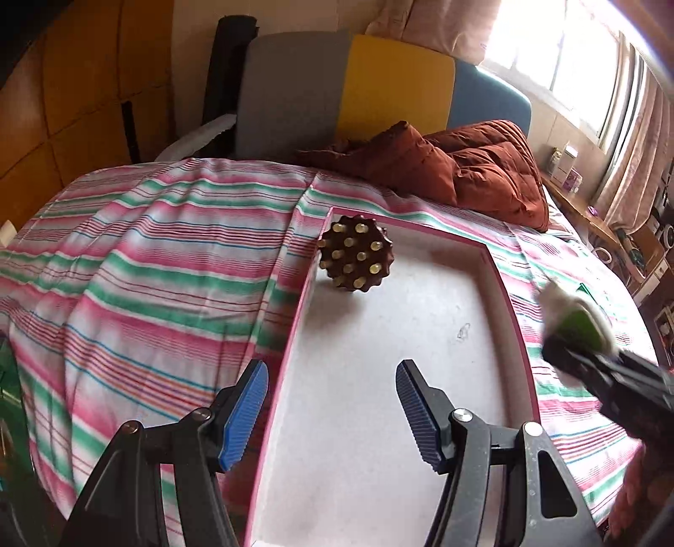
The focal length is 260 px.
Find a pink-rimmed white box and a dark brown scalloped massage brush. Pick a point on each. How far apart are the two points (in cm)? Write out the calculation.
Pink-rimmed white box: at (342, 473), depth: about 13.2 cm
Dark brown scalloped massage brush: at (357, 249), depth: about 20.2 cm
Gap across the image: about 14.7 cm
Depth gap = 20.2 - 13.2 = 7.0 cm
Straight-line distance = sqrt(gap across the image^2 + depth gap^2) = sqrt(14.7^2 + 7.0^2) = 16.3 cm
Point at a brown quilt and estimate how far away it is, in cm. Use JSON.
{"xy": [480, 165], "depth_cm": 41.0}
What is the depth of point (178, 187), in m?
0.330
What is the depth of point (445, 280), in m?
0.254
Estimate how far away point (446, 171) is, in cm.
34.9
